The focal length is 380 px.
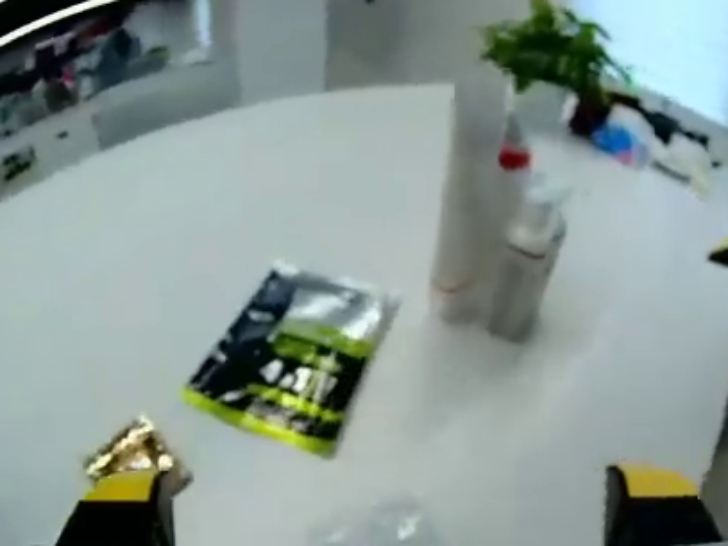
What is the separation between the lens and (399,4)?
8.117 ft

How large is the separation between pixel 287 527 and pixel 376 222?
324mm

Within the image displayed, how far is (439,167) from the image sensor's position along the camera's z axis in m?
0.575

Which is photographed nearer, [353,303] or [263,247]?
[353,303]

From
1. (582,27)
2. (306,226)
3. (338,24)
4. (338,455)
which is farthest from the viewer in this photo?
(338,24)

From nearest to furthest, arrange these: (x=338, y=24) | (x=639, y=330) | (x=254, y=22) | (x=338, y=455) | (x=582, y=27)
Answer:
1. (x=338, y=455)
2. (x=639, y=330)
3. (x=582, y=27)
4. (x=254, y=22)
5. (x=338, y=24)

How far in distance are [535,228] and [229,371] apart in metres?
0.229

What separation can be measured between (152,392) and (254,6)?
270.9 centimetres

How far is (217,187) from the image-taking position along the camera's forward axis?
517 millimetres

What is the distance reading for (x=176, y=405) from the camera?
0.229m

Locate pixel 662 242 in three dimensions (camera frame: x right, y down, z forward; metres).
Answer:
(0.433, -0.057, 0.428)

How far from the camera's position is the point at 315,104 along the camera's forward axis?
95.7 cm

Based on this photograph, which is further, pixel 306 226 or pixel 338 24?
pixel 338 24

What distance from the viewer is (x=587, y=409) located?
0.225 metres

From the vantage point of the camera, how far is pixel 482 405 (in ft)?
0.766

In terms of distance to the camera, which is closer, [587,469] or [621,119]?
[587,469]

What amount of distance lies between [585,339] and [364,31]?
336.3 centimetres

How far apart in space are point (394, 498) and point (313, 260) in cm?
23.6

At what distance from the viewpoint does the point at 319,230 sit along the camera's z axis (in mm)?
410

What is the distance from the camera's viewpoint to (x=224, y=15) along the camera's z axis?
212.1 centimetres

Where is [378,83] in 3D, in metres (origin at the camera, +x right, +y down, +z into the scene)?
(0.112, -1.652, 3.014)

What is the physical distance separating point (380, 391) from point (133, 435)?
0.175 m

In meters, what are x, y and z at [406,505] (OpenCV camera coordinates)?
(0.023, 0.126, 0.179)
